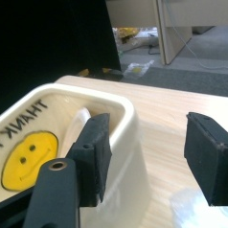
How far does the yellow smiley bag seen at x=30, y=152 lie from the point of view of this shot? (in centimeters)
28.2 cm
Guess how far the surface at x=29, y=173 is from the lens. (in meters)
0.285 m
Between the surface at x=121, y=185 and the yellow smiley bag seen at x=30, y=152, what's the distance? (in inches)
5.9 in
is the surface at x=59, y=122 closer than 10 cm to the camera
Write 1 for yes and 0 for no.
0
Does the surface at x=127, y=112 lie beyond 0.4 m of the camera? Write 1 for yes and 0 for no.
0
